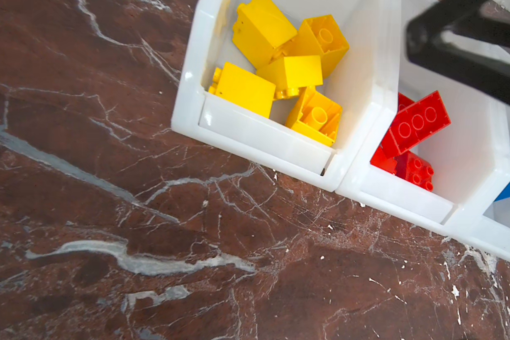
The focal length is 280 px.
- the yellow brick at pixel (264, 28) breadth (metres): 0.043
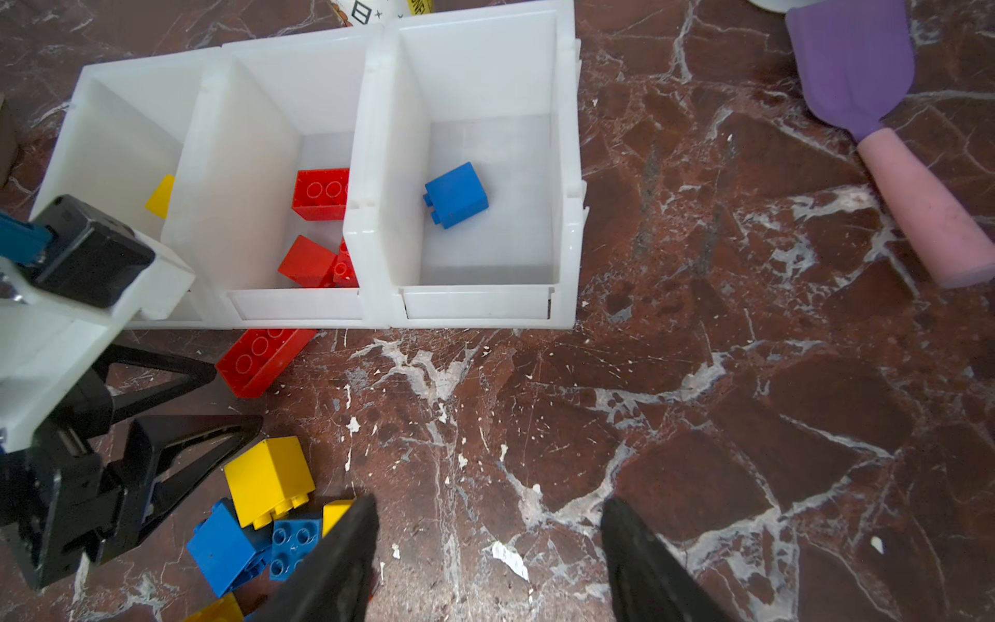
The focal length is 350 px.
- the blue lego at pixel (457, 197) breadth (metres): 0.038
